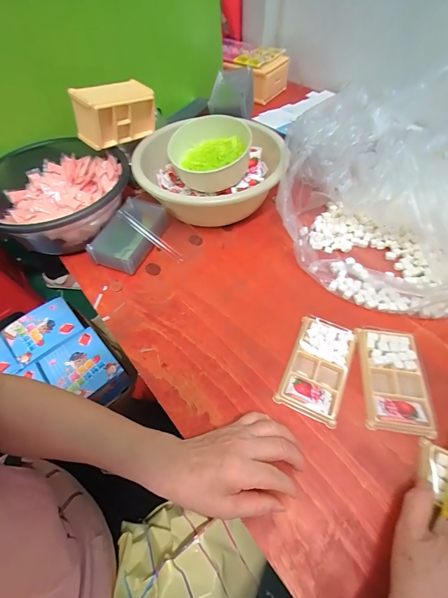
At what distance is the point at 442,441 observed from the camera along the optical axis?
338mm

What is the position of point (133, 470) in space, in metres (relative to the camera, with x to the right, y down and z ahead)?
(-0.091, 0.171, 0.282)

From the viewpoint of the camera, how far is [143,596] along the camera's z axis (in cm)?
34.3

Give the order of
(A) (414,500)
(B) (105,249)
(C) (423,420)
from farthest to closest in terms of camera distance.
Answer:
(B) (105,249)
(C) (423,420)
(A) (414,500)

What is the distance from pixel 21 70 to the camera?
0.880 ft

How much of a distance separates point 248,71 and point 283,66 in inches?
10.09

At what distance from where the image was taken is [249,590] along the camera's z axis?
1.251ft

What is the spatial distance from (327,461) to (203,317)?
252 millimetres

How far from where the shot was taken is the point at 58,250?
0.51 m

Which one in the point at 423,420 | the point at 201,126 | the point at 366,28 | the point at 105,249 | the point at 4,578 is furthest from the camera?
the point at 366,28

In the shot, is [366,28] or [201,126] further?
[366,28]

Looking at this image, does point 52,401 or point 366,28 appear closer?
point 52,401

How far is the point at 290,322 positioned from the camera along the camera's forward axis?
43.4 cm

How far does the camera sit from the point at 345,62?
0.99m

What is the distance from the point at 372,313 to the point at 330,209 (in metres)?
0.23

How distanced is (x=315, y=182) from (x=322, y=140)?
0.216 ft

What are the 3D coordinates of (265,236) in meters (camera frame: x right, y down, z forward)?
(0.079, -0.119, 0.537)

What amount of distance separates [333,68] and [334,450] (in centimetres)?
122.7

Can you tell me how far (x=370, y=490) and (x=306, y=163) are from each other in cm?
49.0

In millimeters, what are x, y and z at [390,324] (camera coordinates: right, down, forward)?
(252, 39, 426)

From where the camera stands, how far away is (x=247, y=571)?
0.39 m

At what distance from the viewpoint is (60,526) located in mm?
282

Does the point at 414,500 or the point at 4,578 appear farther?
the point at 414,500
